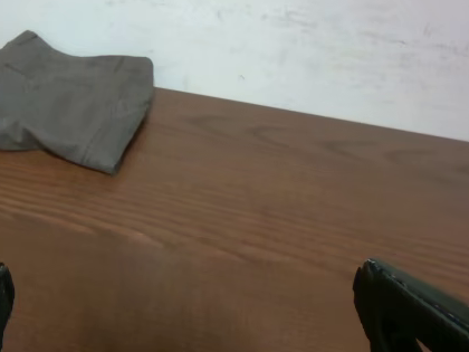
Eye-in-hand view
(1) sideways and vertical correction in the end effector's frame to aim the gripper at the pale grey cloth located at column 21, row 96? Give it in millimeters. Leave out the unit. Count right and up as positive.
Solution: [-210, -69]
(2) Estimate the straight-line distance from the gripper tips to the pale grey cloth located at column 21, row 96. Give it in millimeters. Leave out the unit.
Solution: 438
